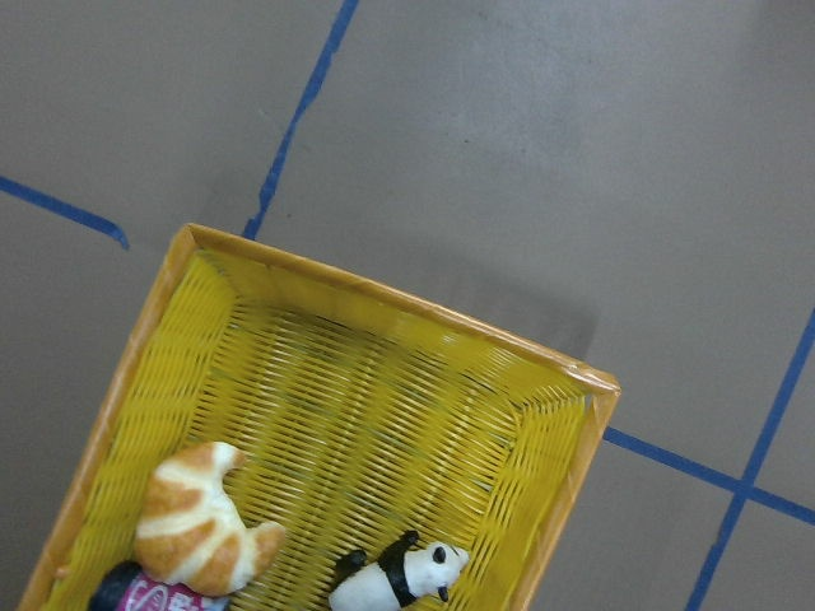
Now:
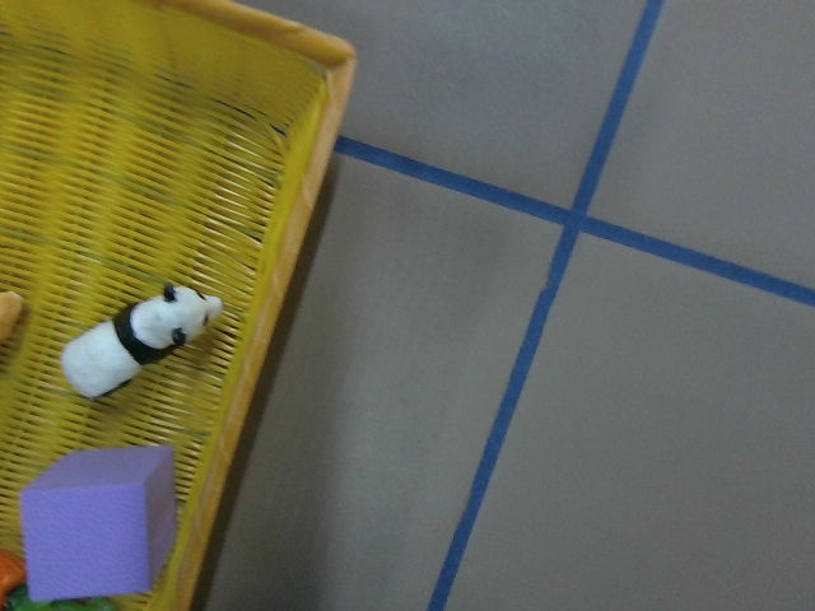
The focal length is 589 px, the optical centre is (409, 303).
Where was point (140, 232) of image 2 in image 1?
[385, 475]
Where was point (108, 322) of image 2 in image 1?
[380, 572]
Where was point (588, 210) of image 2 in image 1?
[756, 482]
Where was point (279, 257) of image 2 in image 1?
[542, 537]
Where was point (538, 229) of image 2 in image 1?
[712, 495]
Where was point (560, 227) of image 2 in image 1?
[731, 494]
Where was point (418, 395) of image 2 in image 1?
out of view
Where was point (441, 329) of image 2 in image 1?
[625, 572]
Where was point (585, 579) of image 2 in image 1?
out of view
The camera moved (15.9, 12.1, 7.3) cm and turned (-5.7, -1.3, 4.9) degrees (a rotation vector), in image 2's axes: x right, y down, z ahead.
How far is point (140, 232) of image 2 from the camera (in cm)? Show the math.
Same point in image 1: (385, 475)
Lens distortion: small
Without the rotation = (385, 475) rotated by (5.7, 1.3, -4.9) degrees = (411, 414)
Disparity in x = 411 - 140 = 271 px
Pixels from centre = 411 - 409 = 2 px
Depth = (focal length * move right - pixels from centre * move ahead) / disparity = (589 * 15.9 - 2 * 7.3) / 271 = (9365.1 - 14.6) / 271 = 9350.5 / 271 = 34.5 cm
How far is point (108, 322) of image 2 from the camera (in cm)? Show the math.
Same point in image 1: (380, 572)
Lens distortion: small
Without the rotation = (380, 572) rotated by (5.7, 1.3, -4.9) degrees = (414, 505)
Disparity in x = 414 - 108 = 306 px
Pixels from centre = 414 - 409 = 5 px
Depth = (focal length * move right - pixels from centre * move ahead) / disparity = (589 * 15.9 - 5 * 7.3) / 306 = (9365.1 - 36.5) / 306 = 9328.6 / 306 = 30.5 cm
